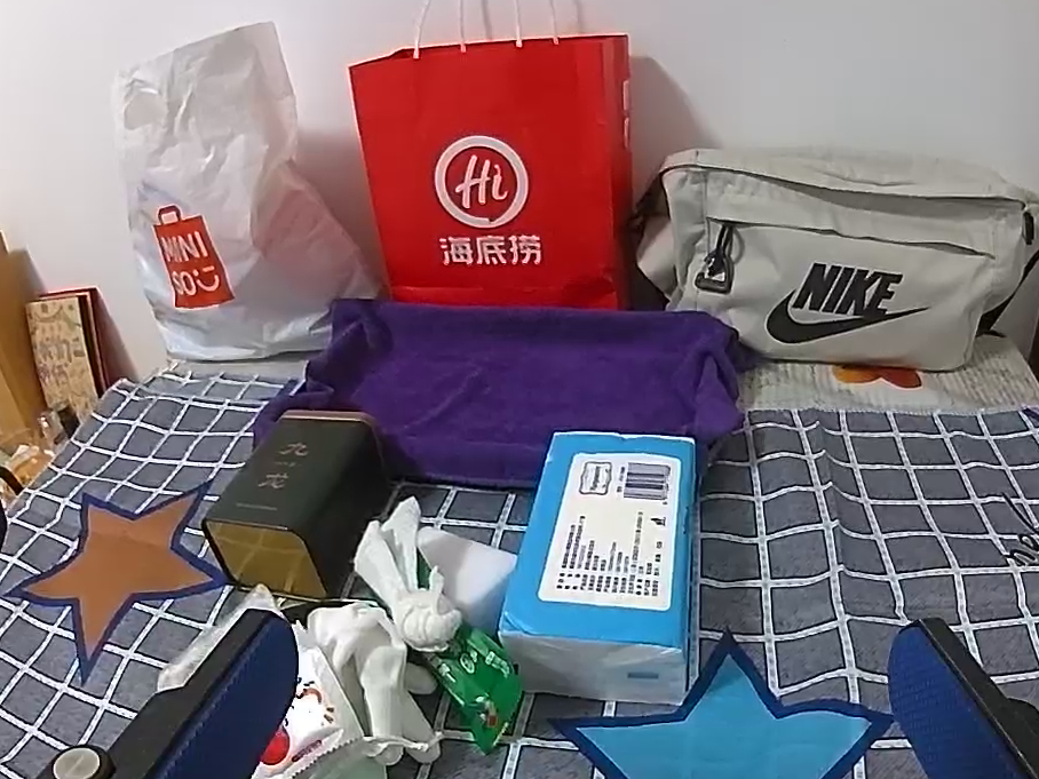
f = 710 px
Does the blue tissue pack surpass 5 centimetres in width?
yep
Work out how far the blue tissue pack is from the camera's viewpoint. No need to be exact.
~34 centimetres
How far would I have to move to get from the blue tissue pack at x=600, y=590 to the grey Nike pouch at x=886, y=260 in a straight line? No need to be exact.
~39 centimetres
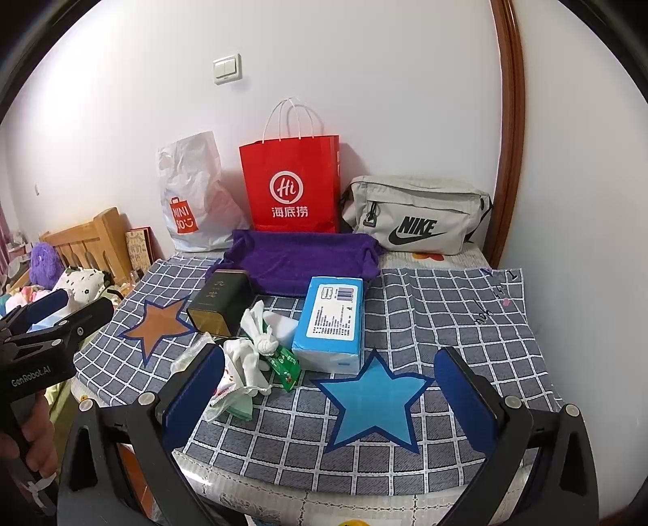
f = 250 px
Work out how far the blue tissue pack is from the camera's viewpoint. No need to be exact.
~32 centimetres
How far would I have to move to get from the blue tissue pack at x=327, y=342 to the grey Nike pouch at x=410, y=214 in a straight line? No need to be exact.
~38 centimetres
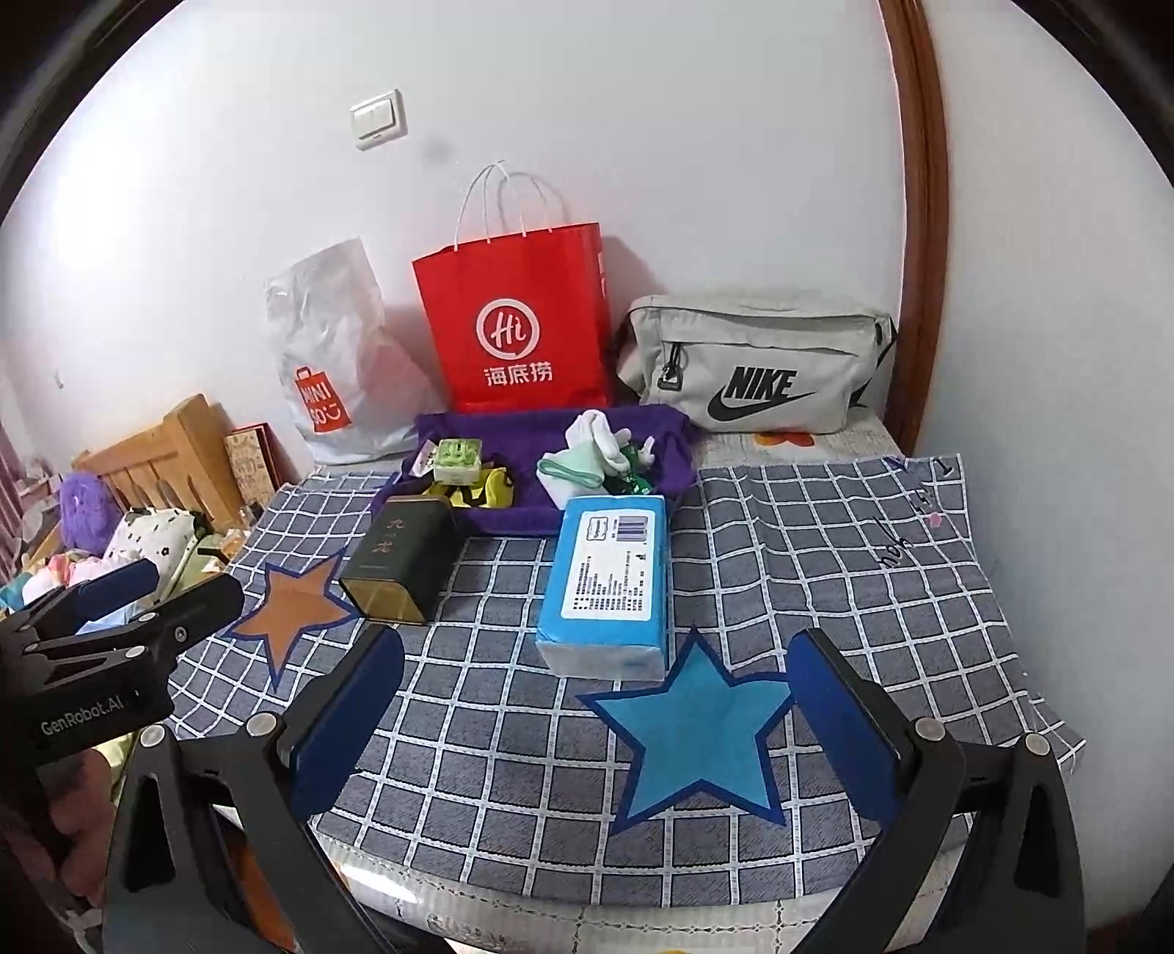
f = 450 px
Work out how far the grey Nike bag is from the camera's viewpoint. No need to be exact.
~52 centimetres
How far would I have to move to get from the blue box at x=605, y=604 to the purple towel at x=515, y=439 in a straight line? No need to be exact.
~35 centimetres
